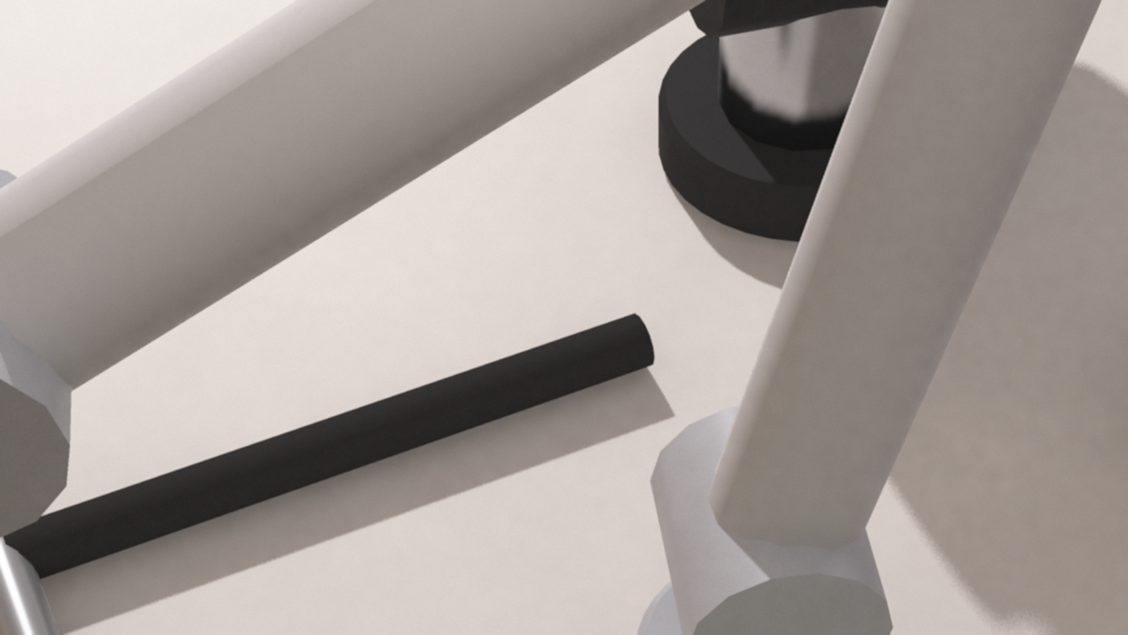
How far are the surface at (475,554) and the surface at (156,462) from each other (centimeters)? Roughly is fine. 15 cm
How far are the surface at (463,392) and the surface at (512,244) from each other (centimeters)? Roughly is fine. 12 cm
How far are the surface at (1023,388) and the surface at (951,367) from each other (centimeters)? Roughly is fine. 3 cm
